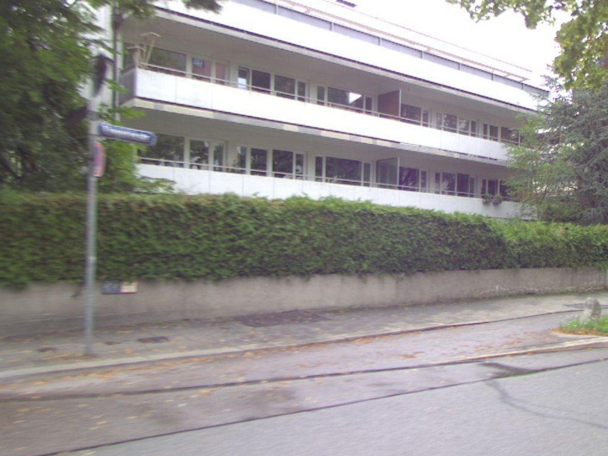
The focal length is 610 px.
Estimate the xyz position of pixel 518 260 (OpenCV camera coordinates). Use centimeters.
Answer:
(579, 84, 1584)

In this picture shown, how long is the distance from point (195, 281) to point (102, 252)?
1.63 metres

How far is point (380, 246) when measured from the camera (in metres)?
12.8

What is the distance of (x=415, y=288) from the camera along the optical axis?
13604 mm

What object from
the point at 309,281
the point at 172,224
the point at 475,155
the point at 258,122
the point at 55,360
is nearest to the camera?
the point at 55,360

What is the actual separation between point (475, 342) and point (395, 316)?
244 centimetres

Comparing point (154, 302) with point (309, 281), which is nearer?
point (154, 302)

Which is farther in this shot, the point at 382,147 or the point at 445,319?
the point at 382,147

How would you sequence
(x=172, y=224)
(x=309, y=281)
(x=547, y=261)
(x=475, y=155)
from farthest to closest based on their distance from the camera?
1. (x=475, y=155)
2. (x=547, y=261)
3. (x=309, y=281)
4. (x=172, y=224)

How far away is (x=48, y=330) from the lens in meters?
9.28

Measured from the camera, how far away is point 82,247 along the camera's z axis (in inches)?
370

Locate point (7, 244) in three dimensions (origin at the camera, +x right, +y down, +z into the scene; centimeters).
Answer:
(-408, 24, 895)

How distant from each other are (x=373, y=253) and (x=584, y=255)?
867 cm

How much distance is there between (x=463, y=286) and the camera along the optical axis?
1450 cm

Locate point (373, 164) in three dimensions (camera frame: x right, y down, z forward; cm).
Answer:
(300, -263, 2596)

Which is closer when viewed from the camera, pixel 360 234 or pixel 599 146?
pixel 360 234

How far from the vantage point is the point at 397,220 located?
43.0 feet

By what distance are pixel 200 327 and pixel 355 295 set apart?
386 centimetres

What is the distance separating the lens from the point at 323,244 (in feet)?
39.4

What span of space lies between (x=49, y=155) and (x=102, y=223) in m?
1.42

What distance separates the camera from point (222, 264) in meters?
10.8

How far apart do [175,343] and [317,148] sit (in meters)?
16.4

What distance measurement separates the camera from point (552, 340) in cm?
919
